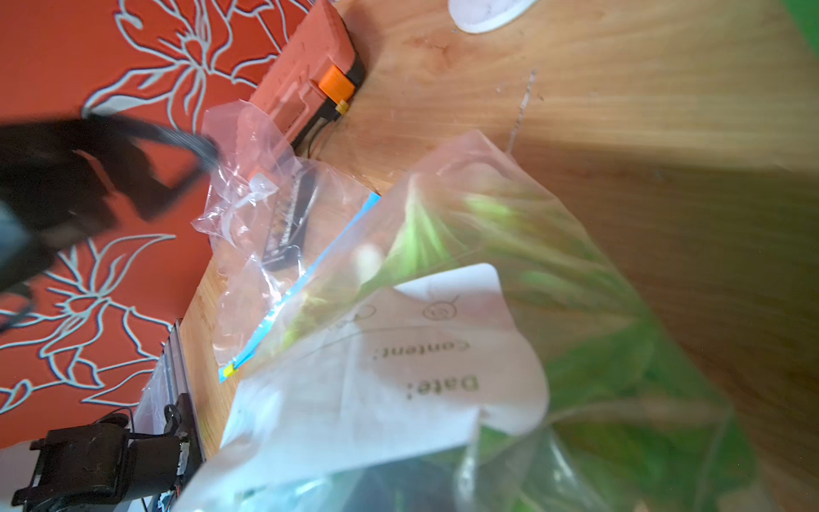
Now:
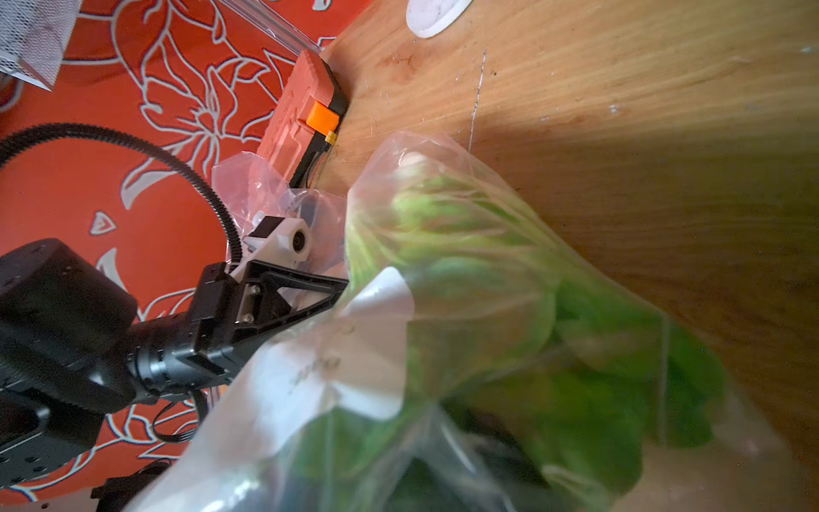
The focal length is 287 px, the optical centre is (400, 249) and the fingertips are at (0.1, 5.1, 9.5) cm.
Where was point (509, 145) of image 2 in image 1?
[547, 177]
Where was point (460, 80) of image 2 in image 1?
[501, 92]
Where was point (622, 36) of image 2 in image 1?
[679, 105]
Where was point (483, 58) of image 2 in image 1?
[530, 78]
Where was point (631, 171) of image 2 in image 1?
[667, 238]
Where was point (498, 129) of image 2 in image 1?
[537, 157]
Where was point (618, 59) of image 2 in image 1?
[671, 127]
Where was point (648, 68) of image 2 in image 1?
[698, 146]
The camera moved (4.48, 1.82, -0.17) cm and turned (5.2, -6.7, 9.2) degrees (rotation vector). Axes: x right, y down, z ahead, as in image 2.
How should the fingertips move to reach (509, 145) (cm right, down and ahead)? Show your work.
Same point in image 1: (547, 177)
Lens distortion: small
Corrected for the turn = (547, 177) rotated by (-5.2, 6.7, -9.2) degrees = (576, 174)
Shift in x = 576 - 509 = 67 px
Pixels from centre = 576 - 400 = 176 px
Depth = (focal length * move right - pixels from centre * move ahead) / shift = (287 * 4.48 - 176 * (-0.17)) / 67 = (1285.76 - (-29.92)) / 67 = 1315.68 / 67 = 19.6 cm
Right of the camera ~ 7.4 cm
Down from the camera ~ -6.7 cm
Offset = (right, down, depth) - fingertips = (7.4, -6.7, 19.6) - (0.1, 5.1, 9.5) = (7.3, -11.8, 10.1) cm
Would the fingertips close on that exact spot? no
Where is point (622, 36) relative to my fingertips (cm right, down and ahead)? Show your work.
Same point in image 1: (679, 105)
Lens distortion: small
Corrected for the turn = (679, 105) rotated by (-5.2, 6.7, -9.2) degrees = (707, 73)
Shift in x = 707 - 622 = 85 px
Pixels from centre = 707 - 400 = 307 px
Depth = (focal length * move right - pixels from centre * move ahead) / shift = (287 * 4.48 - 307 * (-0.17)) / 85 = (1285.76 - (-52.19)) / 85 = 1337.95 / 85 = 15.7 cm
Right of the camera ~ 12.2 cm
Down from the camera ~ -10.9 cm
Offset = (right, down, depth) - fingertips = (12.2, -10.9, 15.7) - (0.1, 5.1, 9.5) = (12.1, -16.0, 6.2) cm
Would the fingertips close on that exact spot? no
